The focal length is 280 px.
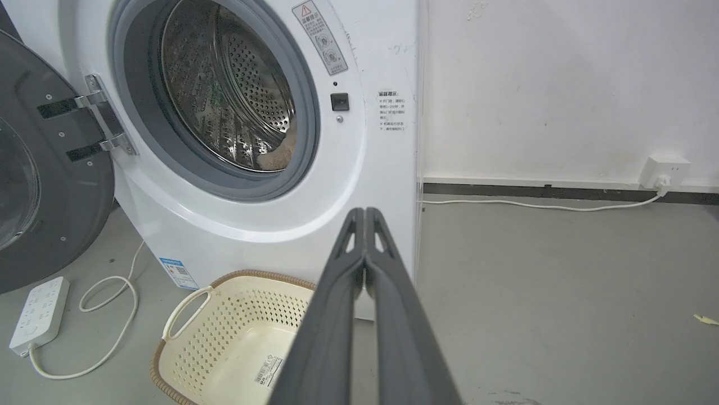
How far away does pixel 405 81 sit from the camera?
0.977 ft

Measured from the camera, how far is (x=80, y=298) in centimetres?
75.8

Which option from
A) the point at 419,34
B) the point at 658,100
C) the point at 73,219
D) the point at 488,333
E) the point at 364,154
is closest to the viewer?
the point at 419,34

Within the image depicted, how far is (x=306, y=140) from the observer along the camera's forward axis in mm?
388

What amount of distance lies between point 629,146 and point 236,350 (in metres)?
1.147

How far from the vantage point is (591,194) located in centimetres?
83.0

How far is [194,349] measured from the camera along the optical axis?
508 mm

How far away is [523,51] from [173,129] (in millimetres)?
830

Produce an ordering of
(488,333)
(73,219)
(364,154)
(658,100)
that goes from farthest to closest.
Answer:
(658,100) > (488,333) > (73,219) > (364,154)

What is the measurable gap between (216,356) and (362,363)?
0.301 meters

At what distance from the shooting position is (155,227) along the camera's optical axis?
578mm

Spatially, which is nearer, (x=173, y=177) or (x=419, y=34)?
(x=419, y=34)

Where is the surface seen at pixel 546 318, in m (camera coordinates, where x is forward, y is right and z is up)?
(0.571, 0.407, -0.255)

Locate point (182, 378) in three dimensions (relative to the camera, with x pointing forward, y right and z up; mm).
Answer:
(468, -305, -316)

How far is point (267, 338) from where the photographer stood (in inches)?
23.51

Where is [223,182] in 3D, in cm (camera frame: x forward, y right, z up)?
(50.4, -24.6, 3.1)

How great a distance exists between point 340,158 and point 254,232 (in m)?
0.250

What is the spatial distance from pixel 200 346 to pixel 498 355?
1.907ft

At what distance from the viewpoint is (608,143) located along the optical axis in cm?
75.1

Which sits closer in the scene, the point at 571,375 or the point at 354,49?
the point at 354,49

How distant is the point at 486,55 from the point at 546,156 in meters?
0.356

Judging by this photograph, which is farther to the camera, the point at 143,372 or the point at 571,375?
the point at 143,372

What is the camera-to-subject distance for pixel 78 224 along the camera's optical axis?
467mm
